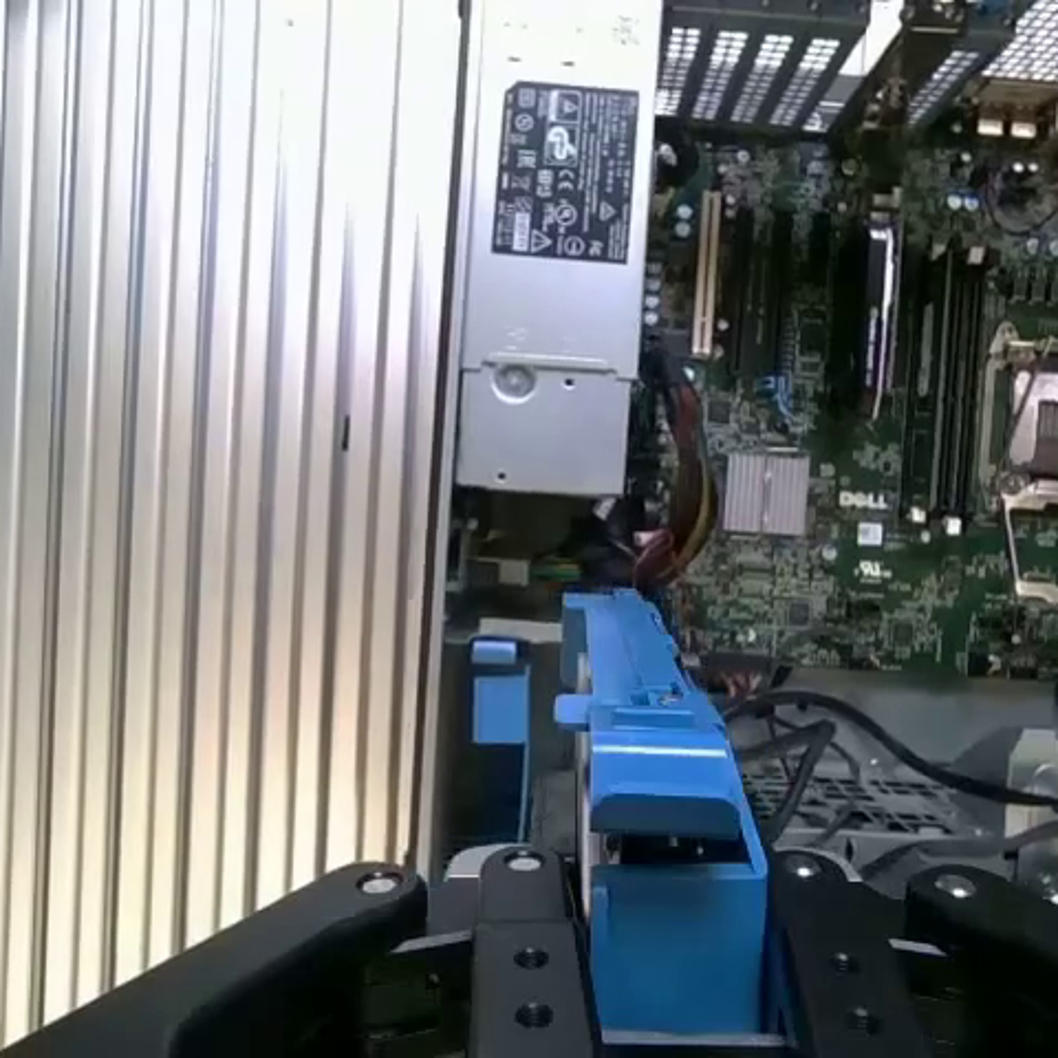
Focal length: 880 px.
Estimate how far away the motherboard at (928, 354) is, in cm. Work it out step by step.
Real size ≈ 28.7 cm
Opposite edges: (918, 669), (936, 147)
Size in the image = √((936 − 918)² + (669 − 147)²) = 522 px
Distance from the camera = focal length × real size / size in the image = 880 × 28.7 / 522 = 48.4 cm
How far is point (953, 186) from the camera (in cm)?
47.4
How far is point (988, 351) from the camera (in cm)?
47.8
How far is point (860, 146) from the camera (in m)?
0.453
